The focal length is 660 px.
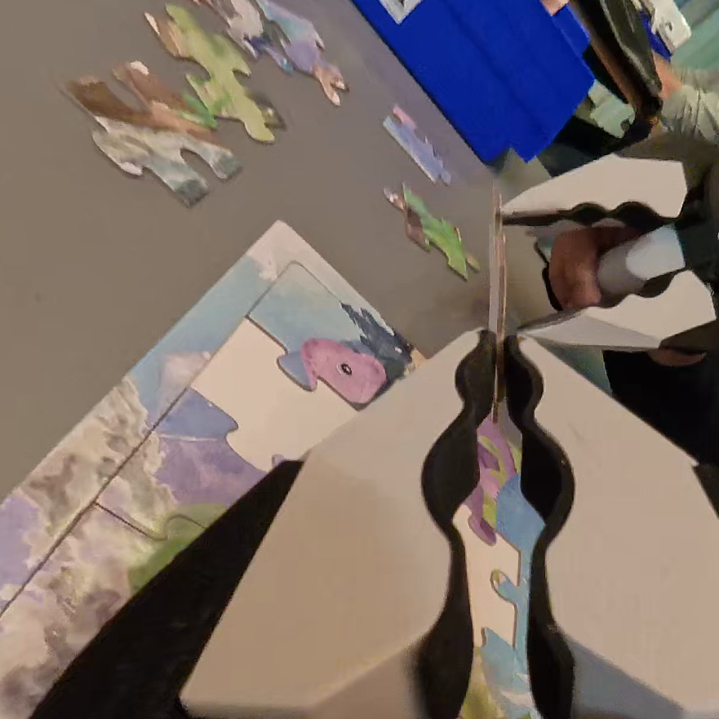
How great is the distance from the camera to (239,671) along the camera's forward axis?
0.070 meters

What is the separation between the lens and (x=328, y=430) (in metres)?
0.227

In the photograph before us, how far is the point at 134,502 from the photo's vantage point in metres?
0.169

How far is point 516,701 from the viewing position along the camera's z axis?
21.0cm

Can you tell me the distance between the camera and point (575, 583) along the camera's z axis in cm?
7.2

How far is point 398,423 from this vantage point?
0.104m

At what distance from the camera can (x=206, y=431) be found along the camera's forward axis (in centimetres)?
19.3

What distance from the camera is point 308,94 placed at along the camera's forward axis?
1.176ft

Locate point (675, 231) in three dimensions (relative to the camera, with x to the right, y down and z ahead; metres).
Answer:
(0.150, -0.059, 0.287)

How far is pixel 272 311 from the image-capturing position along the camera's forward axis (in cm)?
24.2
